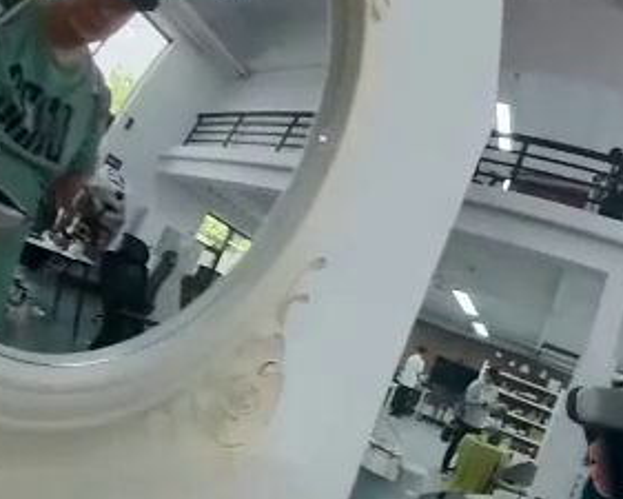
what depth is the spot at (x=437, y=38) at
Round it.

63 cm

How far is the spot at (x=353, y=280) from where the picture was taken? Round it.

62 cm

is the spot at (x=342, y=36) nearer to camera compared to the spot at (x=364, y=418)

yes

